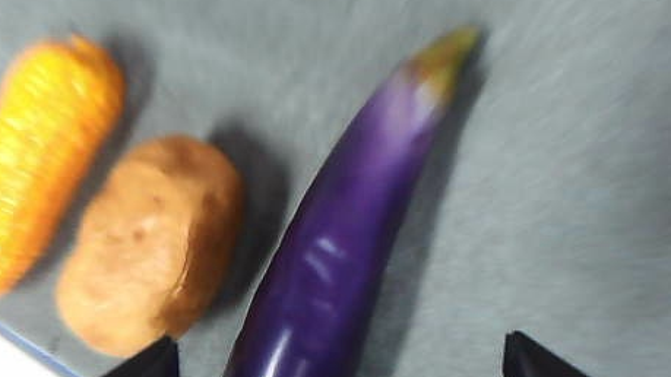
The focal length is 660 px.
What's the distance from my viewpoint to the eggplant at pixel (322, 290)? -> around 0.229 m
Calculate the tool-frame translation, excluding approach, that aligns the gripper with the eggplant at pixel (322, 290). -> left by 0.007 m, then down by 0.041 m
